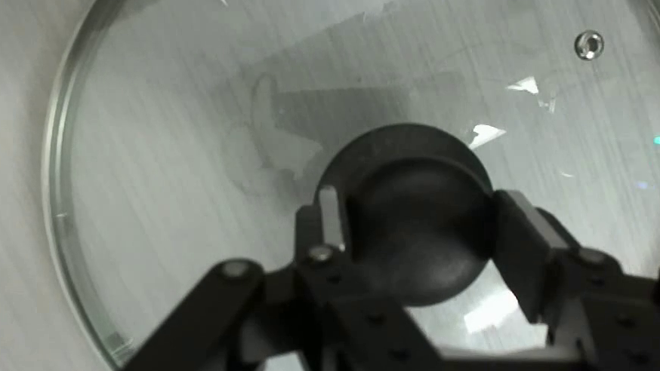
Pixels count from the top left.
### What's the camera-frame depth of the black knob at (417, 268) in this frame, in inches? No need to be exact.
6 in

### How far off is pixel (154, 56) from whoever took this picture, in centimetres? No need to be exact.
20 cm

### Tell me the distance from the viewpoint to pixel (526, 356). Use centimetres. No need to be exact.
10 cm

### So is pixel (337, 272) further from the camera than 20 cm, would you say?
nope

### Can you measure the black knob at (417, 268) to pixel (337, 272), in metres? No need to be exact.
0.04 m

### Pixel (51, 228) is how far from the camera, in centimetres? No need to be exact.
21 cm

